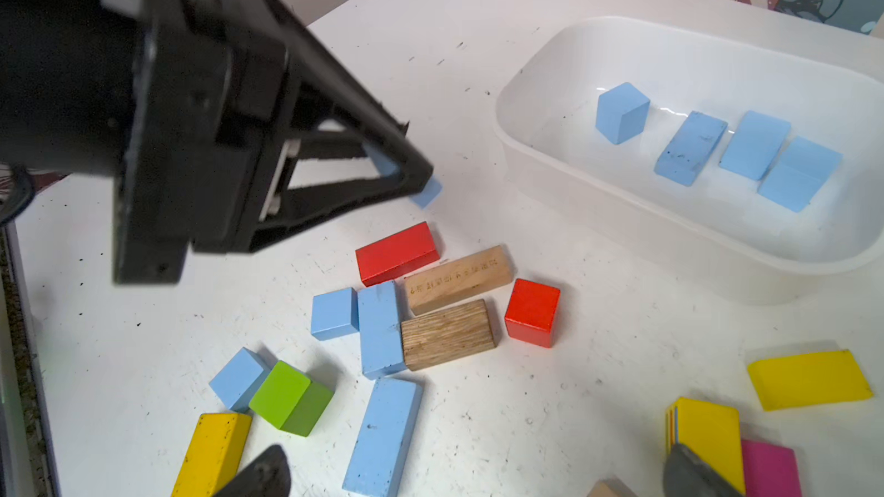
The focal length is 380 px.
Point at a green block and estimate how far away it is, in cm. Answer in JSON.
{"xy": [288, 401], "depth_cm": 22.8}
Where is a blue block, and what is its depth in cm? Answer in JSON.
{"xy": [377, 461], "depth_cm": 21.6}
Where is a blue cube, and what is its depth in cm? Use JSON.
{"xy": [622, 102], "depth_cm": 30.9}
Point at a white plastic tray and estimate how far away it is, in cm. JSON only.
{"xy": [848, 224], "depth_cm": 23.3}
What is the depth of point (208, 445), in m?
0.24
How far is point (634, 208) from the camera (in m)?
0.22
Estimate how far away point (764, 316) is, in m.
0.24
